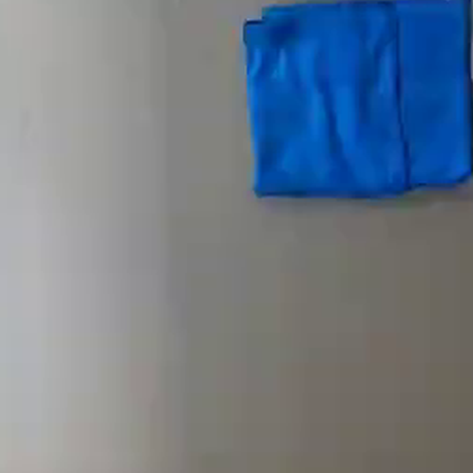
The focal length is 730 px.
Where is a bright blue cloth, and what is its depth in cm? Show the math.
Location: (361, 94)
Endpoints: (246, 80), (470, 63)
Size in pixels = sqrt((470 - 246)**2 + (80 - 63)**2) = 225 px
Physical size ~ 17.2 cm
Depth = focal length * physical size / size in pixels = 730 * 17.2 / 225 = 55.8 cm
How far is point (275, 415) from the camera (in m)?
0.61
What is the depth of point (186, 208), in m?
0.58
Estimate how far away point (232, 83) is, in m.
0.56
